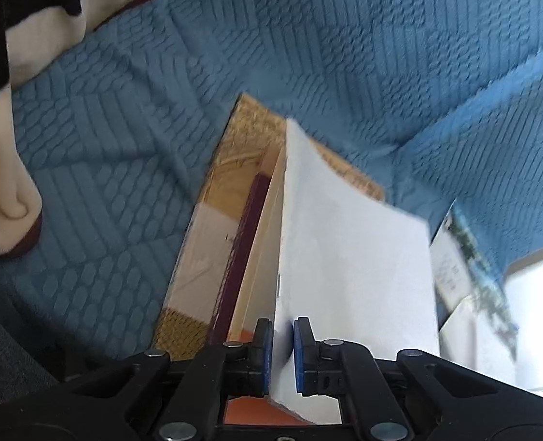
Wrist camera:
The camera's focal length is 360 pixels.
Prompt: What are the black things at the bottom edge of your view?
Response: Your gripper's fingers

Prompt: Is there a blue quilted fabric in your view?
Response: Yes, there is.

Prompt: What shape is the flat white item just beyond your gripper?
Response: It is roughly rectangular.

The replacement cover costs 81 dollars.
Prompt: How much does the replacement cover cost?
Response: 81 dollars

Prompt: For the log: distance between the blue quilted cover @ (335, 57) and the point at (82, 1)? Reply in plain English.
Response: Close to 0.287 metres.

